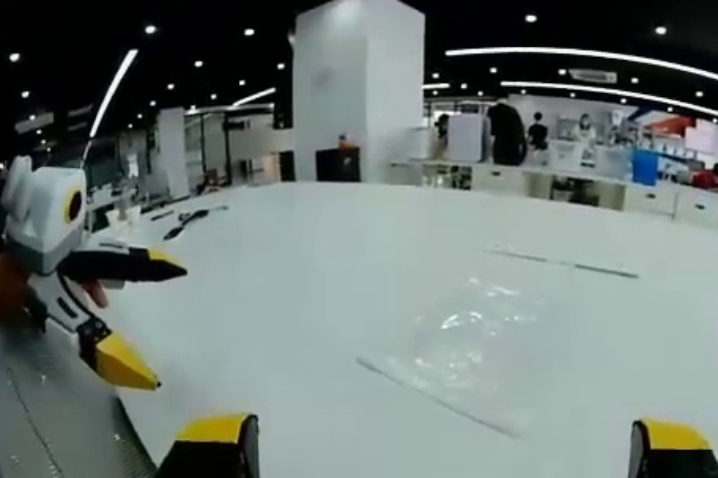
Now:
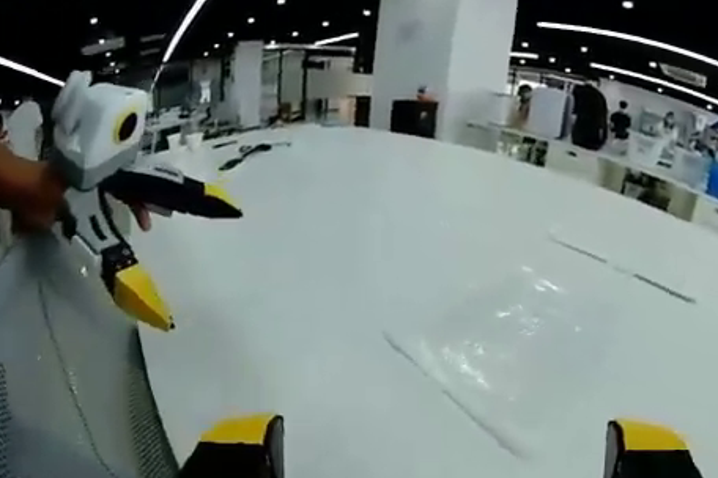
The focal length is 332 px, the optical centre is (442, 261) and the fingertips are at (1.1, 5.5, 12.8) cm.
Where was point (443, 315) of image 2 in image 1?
[406, 332]
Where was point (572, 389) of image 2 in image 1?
[545, 372]
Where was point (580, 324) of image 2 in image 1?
[537, 318]
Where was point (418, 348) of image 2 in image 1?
[389, 364]
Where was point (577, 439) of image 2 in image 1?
[563, 413]
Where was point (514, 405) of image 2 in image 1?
[494, 396]
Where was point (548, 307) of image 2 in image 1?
[503, 309]
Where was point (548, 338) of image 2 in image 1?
[511, 335]
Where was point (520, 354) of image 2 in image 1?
[488, 353]
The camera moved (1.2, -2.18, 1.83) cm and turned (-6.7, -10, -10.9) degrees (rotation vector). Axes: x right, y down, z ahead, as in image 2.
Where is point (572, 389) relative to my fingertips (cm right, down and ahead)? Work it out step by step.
Match in image 1: (545, 372)
Lens distortion: too large to triangulate
Depth: about 25.9 cm
Right of the camera: about 11.4 cm
Down from the camera: about 11.2 cm
From the fingertips = (right, down, depth) - fingertips = (11.4, 11.2, 25.9) - (1.1, 5.5, 12.8) = (10.3, 5.7, 13.1) cm
If I closed now, would that point be between the fingertips? no
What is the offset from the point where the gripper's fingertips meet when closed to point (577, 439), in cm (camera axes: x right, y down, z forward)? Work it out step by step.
Match in image 1: (563, 413)
Lens distortion: too large to triangulate
Depth: about 21.2 cm
Right of the camera: about 10.3 cm
Down from the camera: about 13.6 cm
From the fingertips = (right, down, depth) - fingertips = (10.3, 13.6, 21.2) - (1.1, 5.5, 12.8) = (9.2, 8.1, 8.4) cm
If I closed now, would that point be between the fingertips? no
